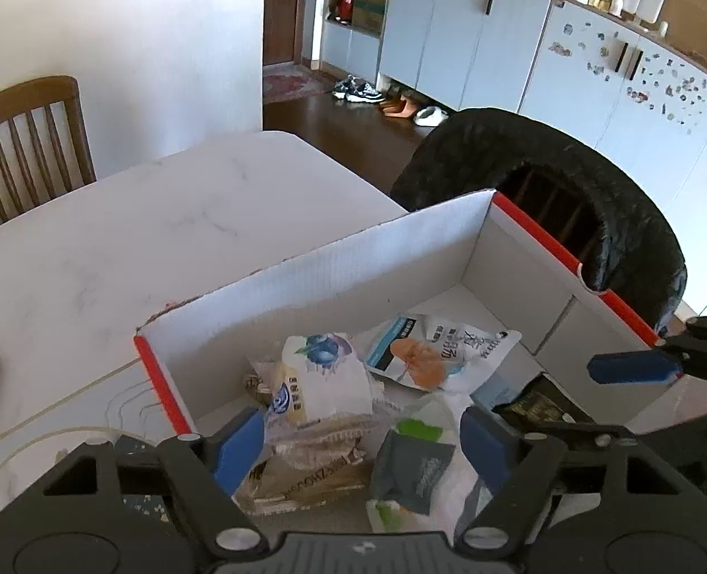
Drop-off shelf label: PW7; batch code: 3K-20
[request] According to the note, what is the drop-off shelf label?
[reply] PW7
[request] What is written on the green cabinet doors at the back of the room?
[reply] The cabinet doors are not green; they are a pale white or light grey-blue.
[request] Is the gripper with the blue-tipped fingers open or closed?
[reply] The gripper is open, with its blue-tipped fingers spread apart.
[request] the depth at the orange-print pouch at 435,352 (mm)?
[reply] around 295 millimetres
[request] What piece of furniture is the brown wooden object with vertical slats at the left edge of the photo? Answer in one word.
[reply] Chair
